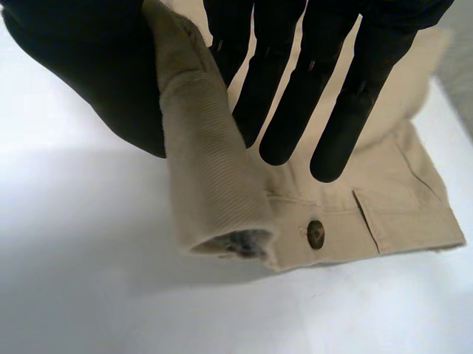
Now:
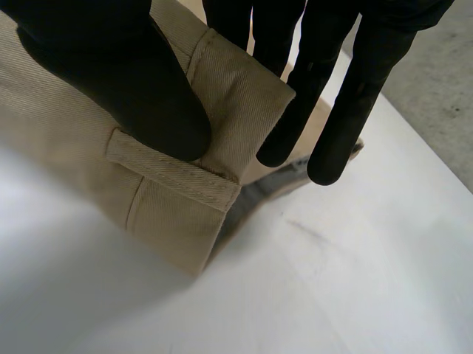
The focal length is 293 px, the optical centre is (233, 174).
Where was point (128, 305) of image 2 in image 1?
[126, 264]
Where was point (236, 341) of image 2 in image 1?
[213, 330]
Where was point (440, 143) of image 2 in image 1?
out of view
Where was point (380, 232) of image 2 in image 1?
[406, 277]
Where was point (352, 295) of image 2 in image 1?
[349, 329]
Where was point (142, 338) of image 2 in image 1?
[128, 296]
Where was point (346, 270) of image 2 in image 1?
[352, 302]
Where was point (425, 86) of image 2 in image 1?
out of view
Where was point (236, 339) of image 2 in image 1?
[213, 328]
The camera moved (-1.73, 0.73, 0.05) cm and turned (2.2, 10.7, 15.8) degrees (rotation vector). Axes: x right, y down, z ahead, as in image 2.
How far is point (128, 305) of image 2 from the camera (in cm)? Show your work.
In image 1: (126, 264)
Lens distortion: small
Without the rotation = (126, 264) rotated by (-2.2, -10.7, -15.8) degrees = (92, 321)
Shift in x = 92 - 128 = -36 px
Pixels from centre = 92 - 233 = -141 px
Depth = (focal length * move right - pixels from centre * move ahead) / shift = (293 * (-1.73) - (-141) * 0.05) / (-36) = (-506.89 - (-7.05)) / (-36) = -499.84 / (-36) = 13.9 cm
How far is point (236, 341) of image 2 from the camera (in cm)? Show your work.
In image 1: (213, 330)
Lens distortion: small
Without the rotation = (213, 330) rotated by (-2.2, -10.7, -15.8) degrees = (204, 355)
Shift in x = 204 - 236 = -32 px
Pixels from centre = 204 - 233 = -29 px
Depth = (focal length * move right - pixels from centre * move ahead) / shift = (293 * (-1.73) - (-29) * 0.05) / (-32) = (-506.89 - (-1.45)) / (-32) = -505.44 / (-32) = 15.8 cm
